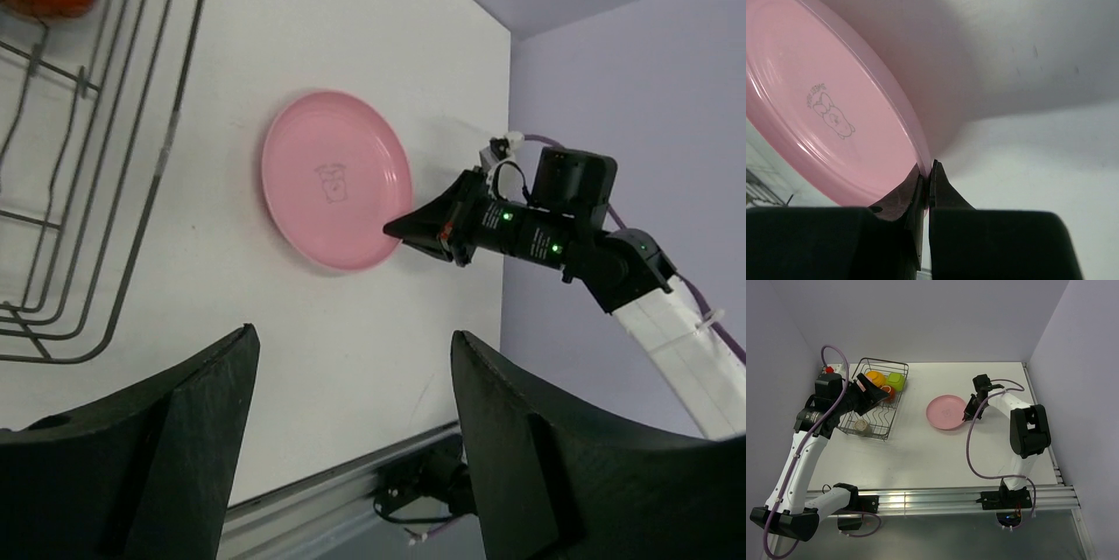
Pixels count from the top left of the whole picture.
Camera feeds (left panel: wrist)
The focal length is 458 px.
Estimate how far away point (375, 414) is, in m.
0.623
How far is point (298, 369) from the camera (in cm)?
52.2
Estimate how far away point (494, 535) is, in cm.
9.8
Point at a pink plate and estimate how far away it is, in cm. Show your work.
Location: (335, 178)
Edge pixels: (297, 101), (377, 262)
Span in pixels = √((377 − 297)² + (262 − 101)²) = 180 px
Actual span ≈ 20.6 cm
Distance = focal length × actual span ÷ span in pixels = 458 × 20.6 ÷ 180 = 52.4 cm
